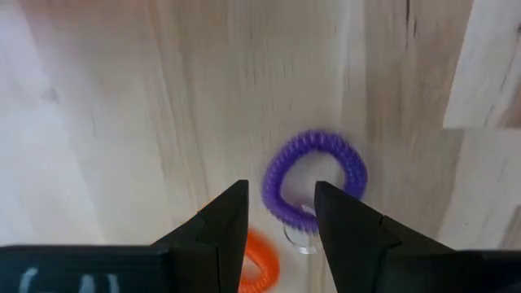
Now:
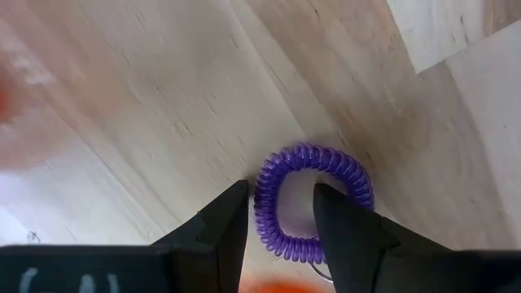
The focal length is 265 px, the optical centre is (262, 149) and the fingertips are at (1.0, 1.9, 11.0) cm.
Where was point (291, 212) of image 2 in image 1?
[296, 182]
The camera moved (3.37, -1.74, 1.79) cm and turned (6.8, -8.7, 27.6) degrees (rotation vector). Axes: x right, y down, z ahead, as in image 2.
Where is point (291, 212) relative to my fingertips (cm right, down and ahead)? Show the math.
Same point in image 1: (296, 182)
Lens distortion: small
With the camera's turn undone = (296, 182) rotated by (-6.8, 8.7, -27.6) degrees = (357, 184)
Shift in x = 357 - 291 = 66 px
Pixels from centre = 357 - 262 = 95 px
Depth = (focal length * move right - pixels from centre * move ahead) / shift = (265 * 3.37 - 95 * 1.79) / 66 = (893.05 - 170.05) / 66 = 723 / 66 = 11.0 cm
Right of the camera = (x - centre x) * depth / focal length = (291 - 262) * 11.0 / 265 = 1.2 cm
Down from the camera = (y - centre y) * depth / focal length = (212 - 149) * 11.0 / 265 = 2.6 cm
Offset = (right, down, depth) - fingertips = (1.2, 2.6, 11.0) - (1.0, 1.9, 11.0) = (0.2, 0.7, 0.0) cm
Would the fingertips close on that exact spot? yes
